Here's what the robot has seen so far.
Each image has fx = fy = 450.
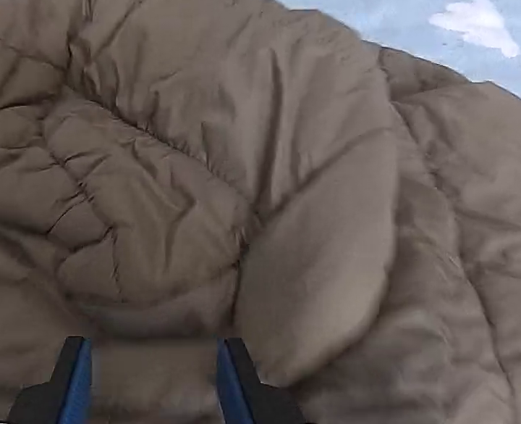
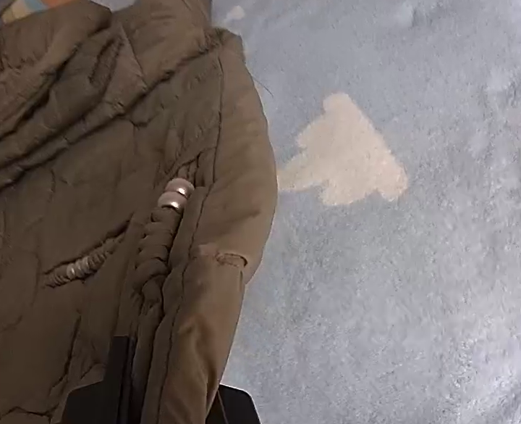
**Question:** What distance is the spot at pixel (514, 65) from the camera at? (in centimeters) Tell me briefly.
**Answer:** Maybe 27.3 cm.

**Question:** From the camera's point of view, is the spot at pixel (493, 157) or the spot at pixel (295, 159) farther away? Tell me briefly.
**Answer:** I'd go with the spot at pixel (295, 159).

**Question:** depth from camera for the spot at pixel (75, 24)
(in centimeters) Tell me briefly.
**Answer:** Somewhere near 41.0 cm.

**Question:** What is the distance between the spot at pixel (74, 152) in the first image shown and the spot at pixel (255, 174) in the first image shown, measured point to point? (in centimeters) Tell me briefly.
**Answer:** They're about 6.9 cm apart.

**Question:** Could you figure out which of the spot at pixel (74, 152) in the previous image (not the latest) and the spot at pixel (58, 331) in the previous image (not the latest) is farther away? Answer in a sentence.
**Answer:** The spot at pixel (74, 152) in the previous image (not the latest) is the more distant one.

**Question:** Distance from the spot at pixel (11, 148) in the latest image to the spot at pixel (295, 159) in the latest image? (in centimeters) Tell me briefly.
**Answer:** ~27.5 cm

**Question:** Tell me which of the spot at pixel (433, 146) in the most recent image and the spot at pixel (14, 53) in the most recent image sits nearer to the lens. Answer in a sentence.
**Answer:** The spot at pixel (433, 146) in the most recent image sits closer.

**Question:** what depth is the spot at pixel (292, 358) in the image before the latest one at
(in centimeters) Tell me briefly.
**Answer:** 11.5 cm from the camera.

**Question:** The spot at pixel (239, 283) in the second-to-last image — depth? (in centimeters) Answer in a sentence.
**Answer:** The spot at pixel (239, 283) in the second-to-last image sits about 13.7 cm away.

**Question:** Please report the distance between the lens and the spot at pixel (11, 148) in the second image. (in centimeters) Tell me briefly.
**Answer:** Its depth is about 38.0 cm.

